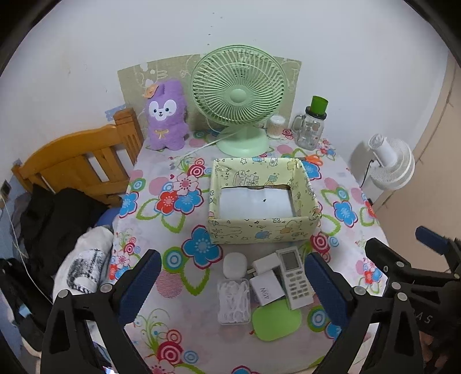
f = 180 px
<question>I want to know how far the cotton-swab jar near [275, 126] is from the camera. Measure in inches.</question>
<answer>21.8 in.</answer>
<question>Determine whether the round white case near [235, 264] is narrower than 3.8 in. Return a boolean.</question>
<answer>True</answer>
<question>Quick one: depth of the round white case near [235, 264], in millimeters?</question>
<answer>318 mm.</answer>
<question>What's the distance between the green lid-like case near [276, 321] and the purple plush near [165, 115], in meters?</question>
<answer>0.581 m.</answer>
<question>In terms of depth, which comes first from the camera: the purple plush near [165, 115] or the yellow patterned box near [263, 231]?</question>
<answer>The yellow patterned box.</answer>
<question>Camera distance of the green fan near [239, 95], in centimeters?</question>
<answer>32.3 cm.</answer>
